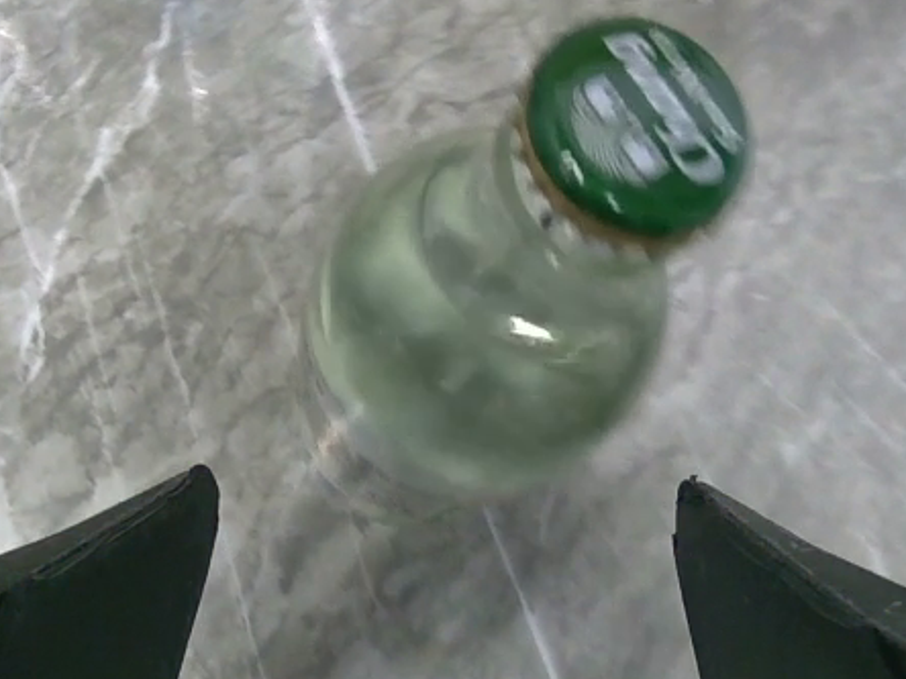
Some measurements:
Operator: If the green cap @ (633,119) slid into the green bottle @ (488,308), which way would the green bottle @ (488,308) get knocked from the camera's view, right or left?
Robot: left
Operator: If you convert top-origin pixel y to y-up coordinates using y' = height - y, which has the smaller y', the green bottle @ (488,308) or the green cap @ (633,119)?
Robot: the green bottle
Operator: If you stood where the camera is, facing the same way, which way, right or left, would you turn your head to look straight at the green cap @ (633,119)?
Robot: right
